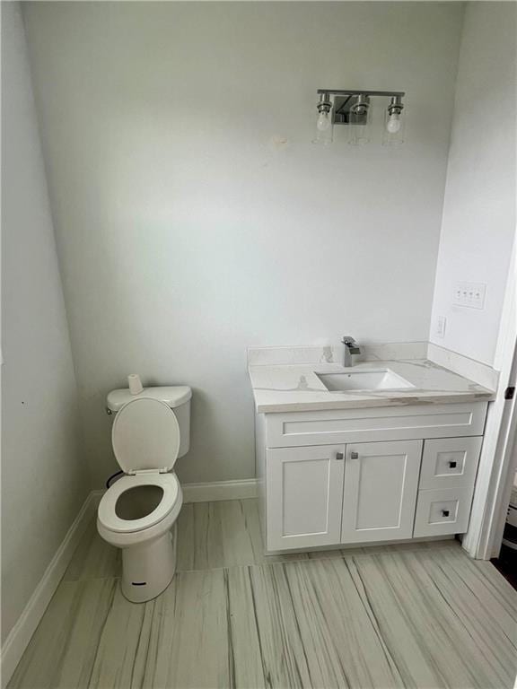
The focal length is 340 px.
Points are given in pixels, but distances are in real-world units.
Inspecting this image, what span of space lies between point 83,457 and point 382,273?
2044 mm

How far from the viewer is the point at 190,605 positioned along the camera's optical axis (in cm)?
151

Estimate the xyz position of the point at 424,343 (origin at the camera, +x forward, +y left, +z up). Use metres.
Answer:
(2.06, -1.00, 0.01)

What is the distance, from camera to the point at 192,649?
1.34 m

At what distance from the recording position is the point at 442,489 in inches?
66.5

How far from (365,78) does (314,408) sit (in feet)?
5.42

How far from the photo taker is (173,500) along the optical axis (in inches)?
61.0

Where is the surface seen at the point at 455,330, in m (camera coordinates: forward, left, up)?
(1.84, -1.06, 0.07)

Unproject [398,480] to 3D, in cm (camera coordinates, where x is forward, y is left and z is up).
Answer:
(165, -67, -65)

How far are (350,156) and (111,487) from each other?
6.76 feet

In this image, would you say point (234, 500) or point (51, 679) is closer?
point (51, 679)

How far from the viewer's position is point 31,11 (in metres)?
1.52

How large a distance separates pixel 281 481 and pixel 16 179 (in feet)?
5.72

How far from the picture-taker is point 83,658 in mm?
1314

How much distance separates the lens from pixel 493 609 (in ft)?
4.83

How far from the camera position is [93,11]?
1551 mm

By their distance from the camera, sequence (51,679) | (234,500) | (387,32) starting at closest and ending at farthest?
(51,679), (387,32), (234,500)

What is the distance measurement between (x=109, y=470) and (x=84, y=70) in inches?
82.4

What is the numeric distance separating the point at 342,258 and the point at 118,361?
138 cm

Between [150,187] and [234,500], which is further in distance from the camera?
[234,500]

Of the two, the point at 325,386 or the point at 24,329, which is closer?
the point at 24,329

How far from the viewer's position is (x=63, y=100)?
161 cm

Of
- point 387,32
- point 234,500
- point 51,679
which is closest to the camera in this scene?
point 51,679
